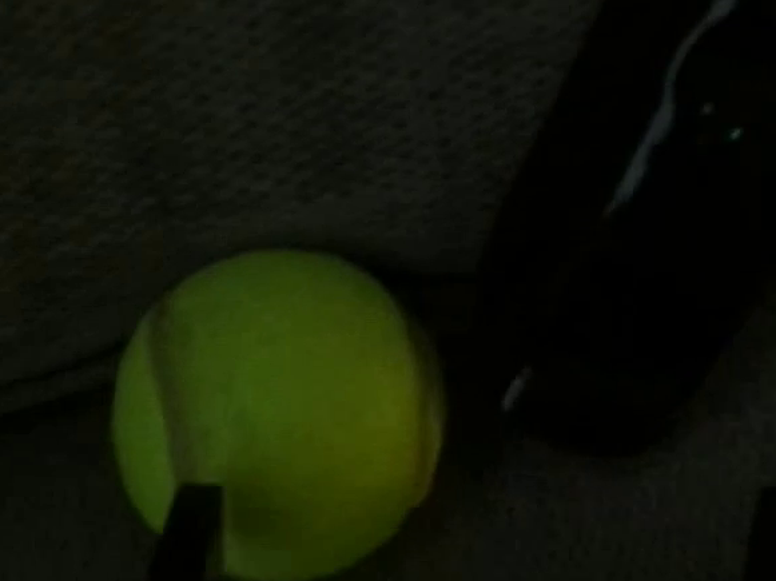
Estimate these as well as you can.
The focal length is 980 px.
When the dark bar is moved to the tennis ball, does it go right or left in the photo?
left
Quick check: is the tennis ball less than 13 cm wide? Return a boolean.
true
On screen, must the tennis ball move down or up to reach the dark bar?
up
